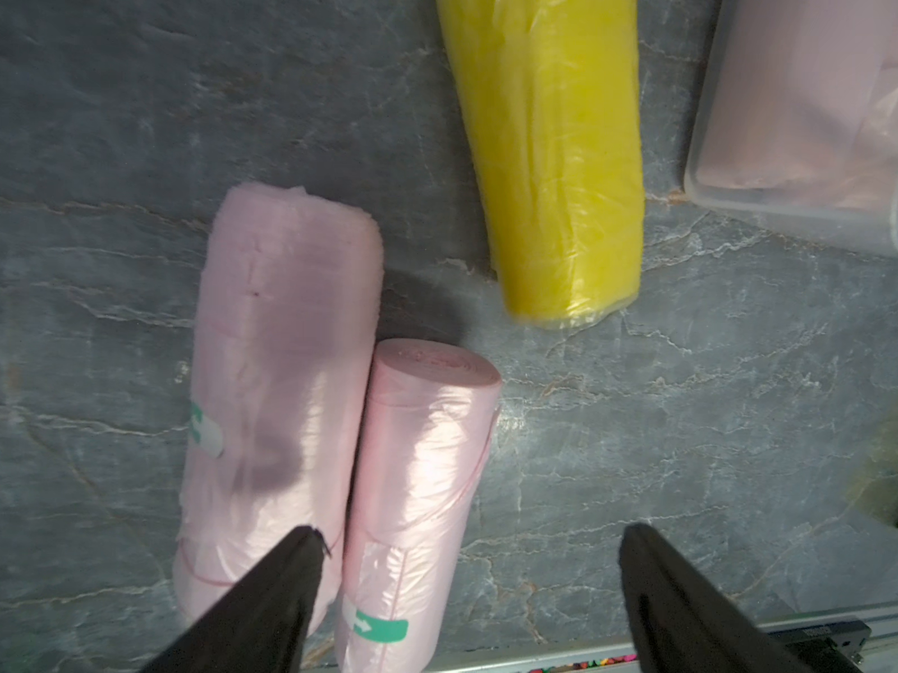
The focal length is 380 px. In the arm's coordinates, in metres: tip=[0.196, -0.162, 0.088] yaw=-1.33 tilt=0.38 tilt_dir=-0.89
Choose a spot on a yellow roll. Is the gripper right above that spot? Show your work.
Yellow roll: pixel (557, 163)
Spot straight below the gripper: (427, 458)
Error right in the image ≈ 0.039 m
Error up in the image ≈ 0.087 m
Image right, in the arm's axes = (cos(yaw), sin(yaw)) = (cos(-1.33), sin(-1.33)) = (0.238, -0.971)
Image up, in the arm's axes = (-sin(yaw), cos(yaw)) = (0.971, 0.238)
Move = error right · image right + error up · image up = 0.039 · (0.238, -0.971) + 0.087 · (0.971, 0.238) = (0.094, -0.017) m
Goal = tip + move = (0.196, -0.162) + (0.094, -0.017) = (0.290, -0.179) m
Length of the move = √(0.094² + (-0.017)²) = 0.096 m
Lined up (within 0.02 m)? 0.096 ≥ 0.02, so no
